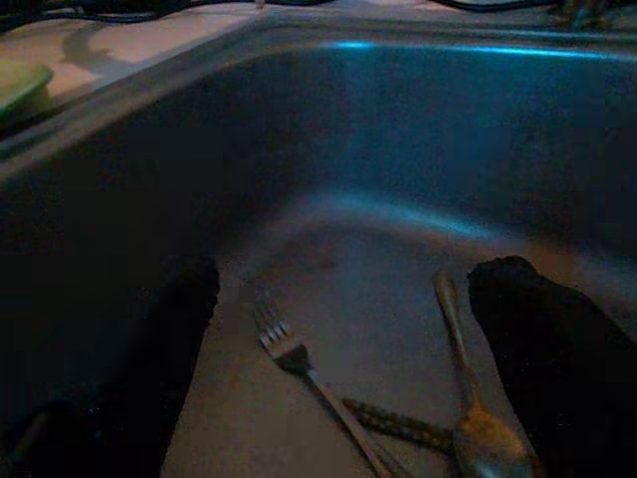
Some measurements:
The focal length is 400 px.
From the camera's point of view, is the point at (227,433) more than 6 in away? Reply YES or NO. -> YES
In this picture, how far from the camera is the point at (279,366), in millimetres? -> It's about 306 mm away.
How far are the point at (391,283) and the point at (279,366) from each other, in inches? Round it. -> It's about 5 in.
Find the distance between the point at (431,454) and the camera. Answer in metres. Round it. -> Somewhere near 0.25 m.
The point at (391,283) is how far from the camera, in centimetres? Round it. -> Roughly 35 cm from the viewpoint.
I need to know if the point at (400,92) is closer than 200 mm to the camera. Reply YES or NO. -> NO
